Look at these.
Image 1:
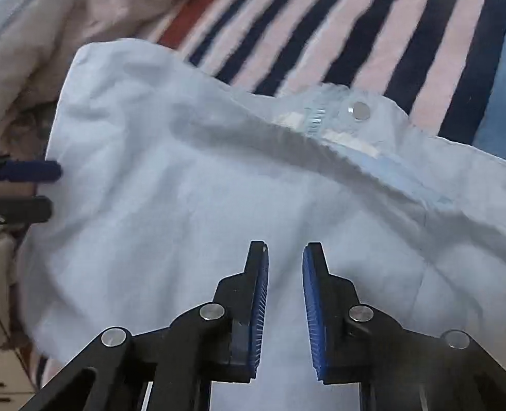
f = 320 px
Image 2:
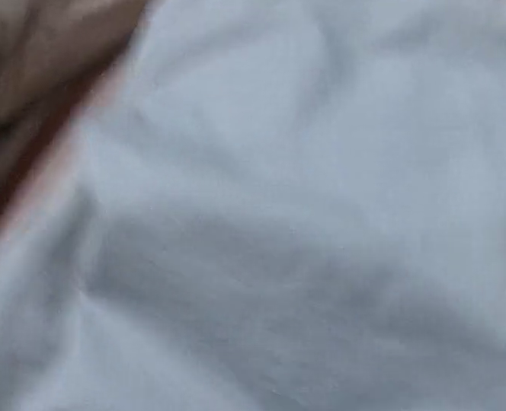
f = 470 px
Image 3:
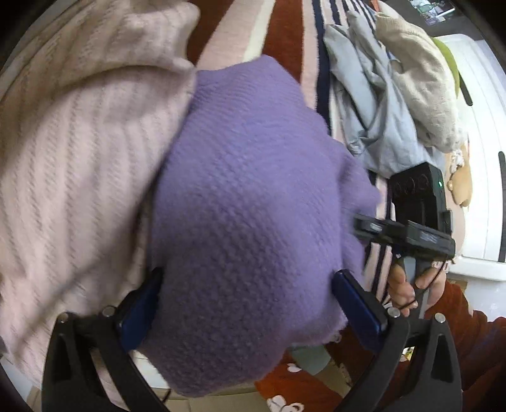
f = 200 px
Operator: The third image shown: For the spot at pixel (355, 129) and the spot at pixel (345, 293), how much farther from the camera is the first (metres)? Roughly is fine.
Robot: around 0.16m
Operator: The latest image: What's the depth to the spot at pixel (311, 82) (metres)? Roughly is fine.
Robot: around 0.23m
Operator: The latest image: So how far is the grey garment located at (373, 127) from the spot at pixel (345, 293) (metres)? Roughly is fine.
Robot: around 0.26m
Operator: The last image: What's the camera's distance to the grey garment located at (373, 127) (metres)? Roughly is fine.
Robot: around 0.23m
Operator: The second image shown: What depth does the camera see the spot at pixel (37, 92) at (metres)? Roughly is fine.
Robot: around 0.54m
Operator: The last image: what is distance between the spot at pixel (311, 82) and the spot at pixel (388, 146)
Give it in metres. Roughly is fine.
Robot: around 0.15m
